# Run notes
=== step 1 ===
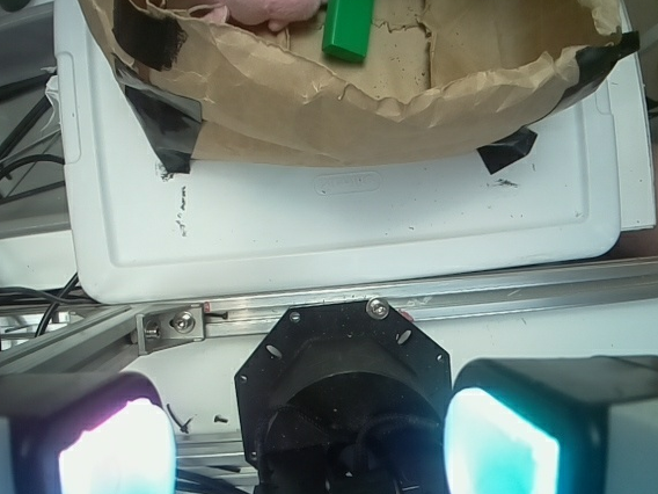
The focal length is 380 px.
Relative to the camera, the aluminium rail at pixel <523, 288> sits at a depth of twenty-seven centimetres.
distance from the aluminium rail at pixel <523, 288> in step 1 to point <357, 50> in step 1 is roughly twenty centimetres
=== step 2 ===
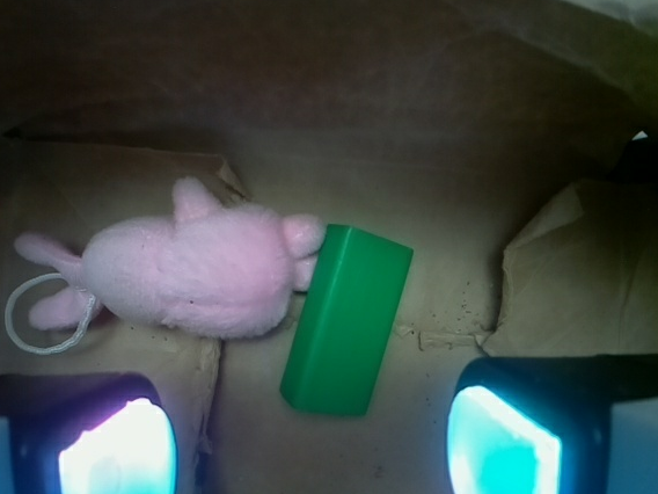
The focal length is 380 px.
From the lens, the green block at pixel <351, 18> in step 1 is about twenty-five centimetres away.
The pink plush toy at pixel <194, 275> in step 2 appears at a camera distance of eleven centimetres.
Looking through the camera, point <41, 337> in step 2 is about thirteen centimetres away.
